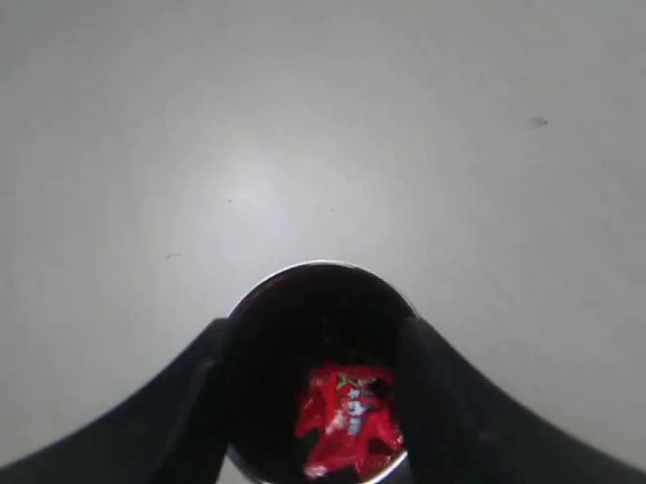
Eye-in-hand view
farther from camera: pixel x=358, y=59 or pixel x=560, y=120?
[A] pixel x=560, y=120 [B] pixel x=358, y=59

B

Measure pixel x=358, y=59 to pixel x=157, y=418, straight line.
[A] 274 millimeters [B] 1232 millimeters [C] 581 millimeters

A

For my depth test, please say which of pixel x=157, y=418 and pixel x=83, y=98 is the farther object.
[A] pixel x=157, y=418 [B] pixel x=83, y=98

B

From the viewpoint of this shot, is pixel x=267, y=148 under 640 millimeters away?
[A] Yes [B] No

A

